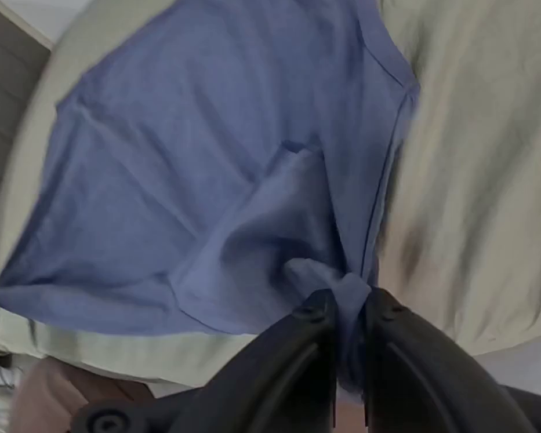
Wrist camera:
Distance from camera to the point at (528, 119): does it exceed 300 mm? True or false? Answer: false
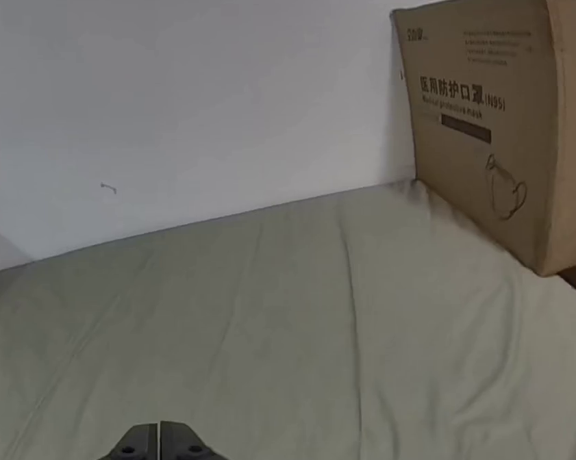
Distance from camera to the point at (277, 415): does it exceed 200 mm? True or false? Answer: true
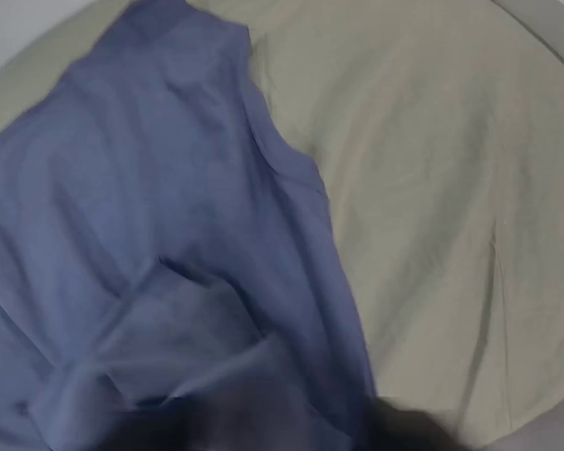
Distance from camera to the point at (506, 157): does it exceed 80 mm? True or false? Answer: true
